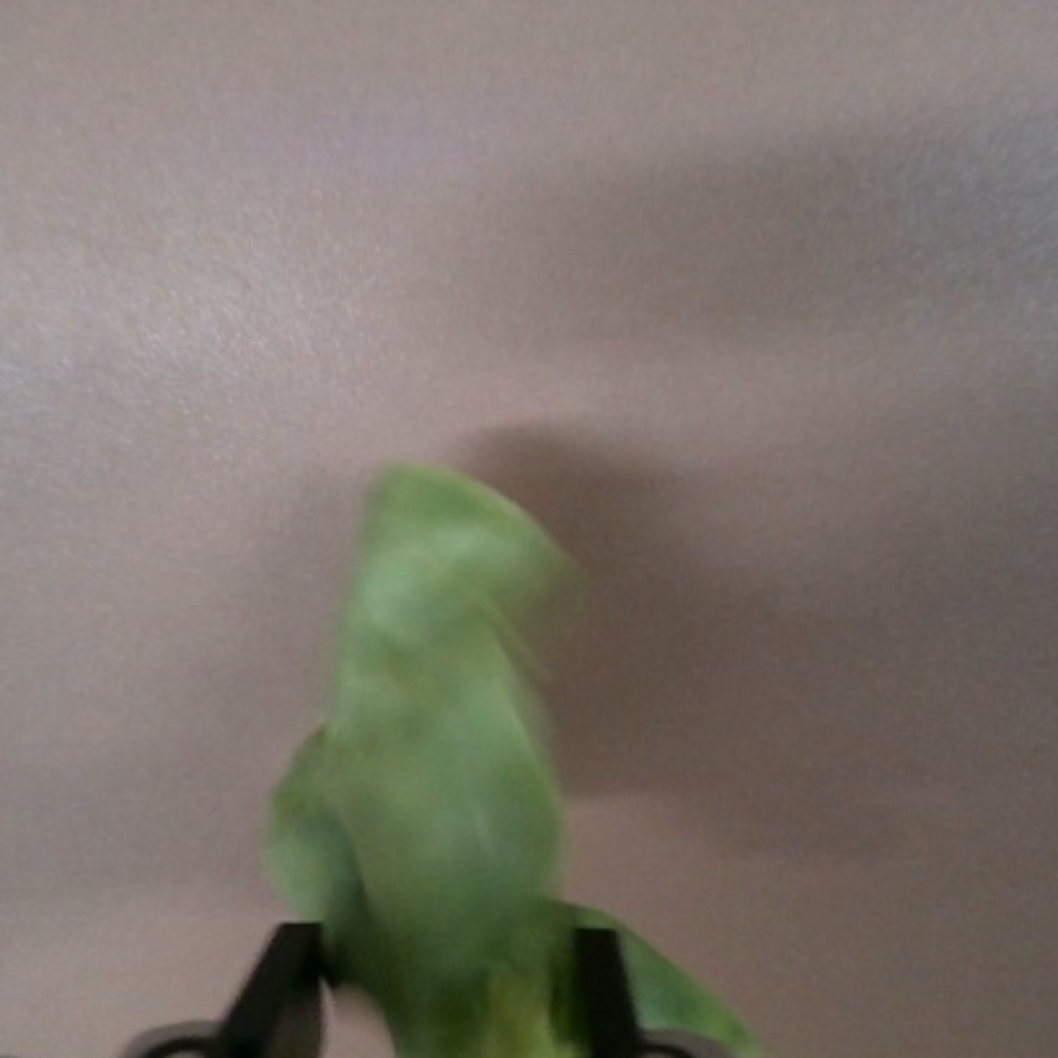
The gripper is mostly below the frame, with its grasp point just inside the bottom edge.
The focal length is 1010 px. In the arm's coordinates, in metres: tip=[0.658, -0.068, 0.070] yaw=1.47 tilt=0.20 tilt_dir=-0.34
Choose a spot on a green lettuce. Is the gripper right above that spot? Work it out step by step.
Green lettuce: pixel (438, 805)
Spot straight below the gripper: (444, 1011)
Offset right in the picture ~ 0.000 m
Offset up in the picture ~ 0.038 m
Picture right, in the arm's axes = (cos(yaw), sin(yaw)) = (cos(1.47), sin(1.47)) = (0.101, 0.995)
Picture up, in the arm's axes = (-sin(yaw), cos(yaw)) = (-0.995, 0.101)
Move = offset right * picture right + offset up * picture up = 0.000 * (0.101, 0.995) + 0.038 * (-0.995, 0.101) = (-0.038, 0.004) m
New position = tip + move = (0.658, -0.068) + (-0.038, 0.004) = (0.620, -0.064) m
Distance to move = sqrt((-0.038)**2 + 0.004**2) = 0.038 m
Lined up (within 0.02 m)? 0.038 >= 0.02, so no
